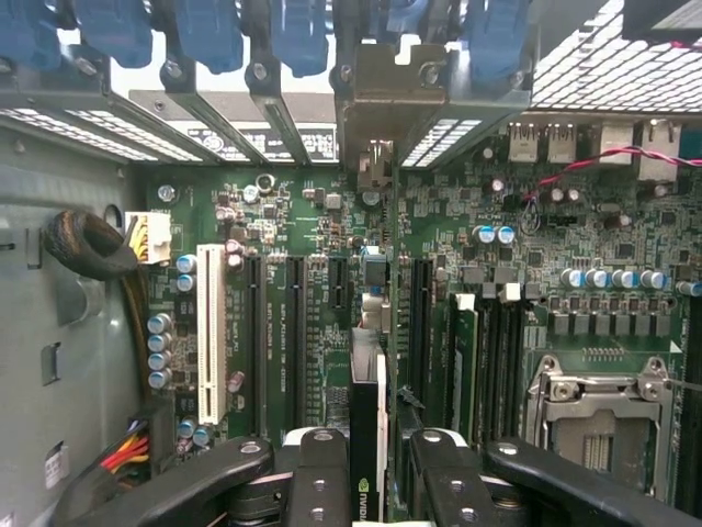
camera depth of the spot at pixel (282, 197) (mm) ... 212
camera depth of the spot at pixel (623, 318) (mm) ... 216
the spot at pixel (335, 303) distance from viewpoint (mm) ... 212
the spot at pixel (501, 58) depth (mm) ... 92
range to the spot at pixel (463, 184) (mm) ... 212
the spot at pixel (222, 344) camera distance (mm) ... 211
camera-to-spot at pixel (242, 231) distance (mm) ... 211
